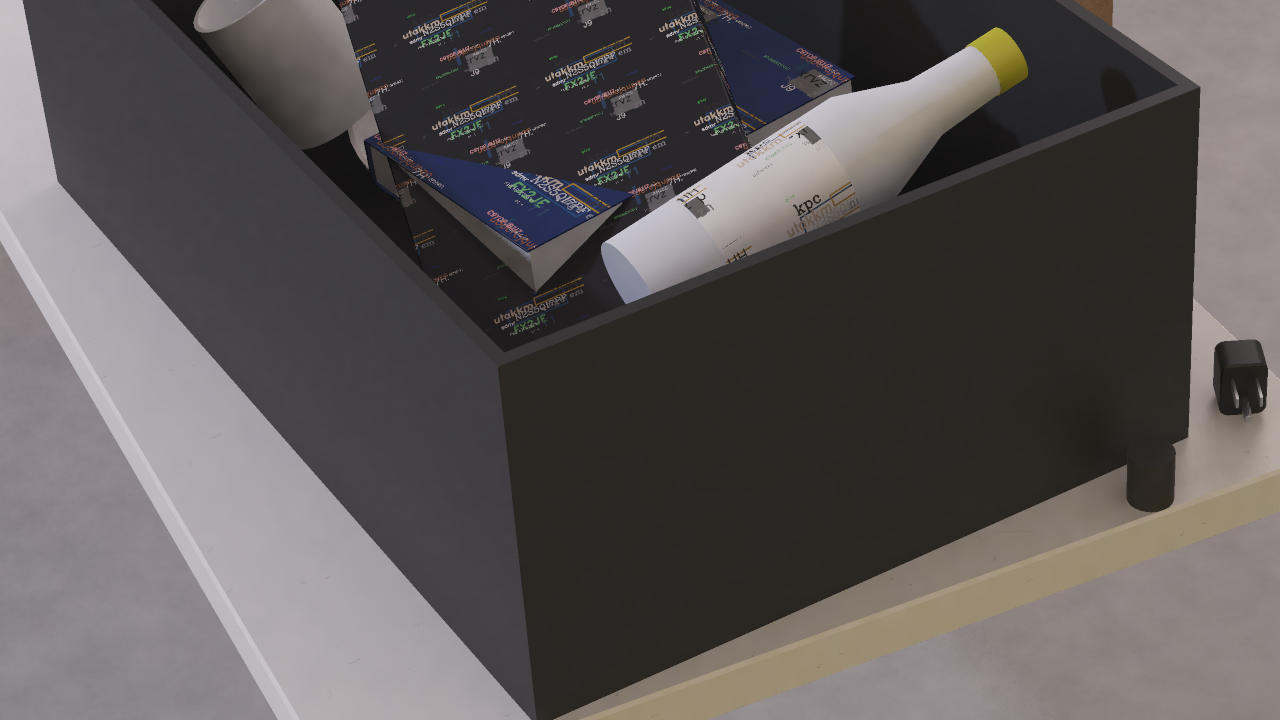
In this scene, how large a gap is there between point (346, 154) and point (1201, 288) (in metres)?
1.109

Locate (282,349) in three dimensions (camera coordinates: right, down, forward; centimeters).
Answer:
(-19.0, -0.6, 187.9)

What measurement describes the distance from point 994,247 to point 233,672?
1.138 meters

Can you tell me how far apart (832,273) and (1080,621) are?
1075mm

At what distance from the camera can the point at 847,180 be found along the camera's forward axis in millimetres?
1730

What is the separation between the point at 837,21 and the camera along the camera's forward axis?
2049 millimetres

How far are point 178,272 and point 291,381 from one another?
0.493 feet

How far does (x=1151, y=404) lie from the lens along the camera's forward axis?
1.855 m

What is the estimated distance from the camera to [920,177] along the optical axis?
2028mm

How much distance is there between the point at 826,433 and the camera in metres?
1.737

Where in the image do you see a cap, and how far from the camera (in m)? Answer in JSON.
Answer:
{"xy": [1151, 474], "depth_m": 1.820}

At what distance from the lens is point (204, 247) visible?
6.360 feet

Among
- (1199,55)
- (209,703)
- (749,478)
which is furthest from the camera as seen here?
(1199,55)

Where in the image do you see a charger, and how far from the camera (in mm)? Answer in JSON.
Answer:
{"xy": [1240, 378], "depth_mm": 1881}

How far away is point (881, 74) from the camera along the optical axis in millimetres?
2025

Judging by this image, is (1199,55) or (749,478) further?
(1199,55)

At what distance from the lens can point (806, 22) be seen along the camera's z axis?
2.084 metres

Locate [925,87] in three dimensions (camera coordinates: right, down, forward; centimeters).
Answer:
(14.2, -13.6, 175.9)

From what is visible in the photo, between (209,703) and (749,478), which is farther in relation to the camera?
(209,703)
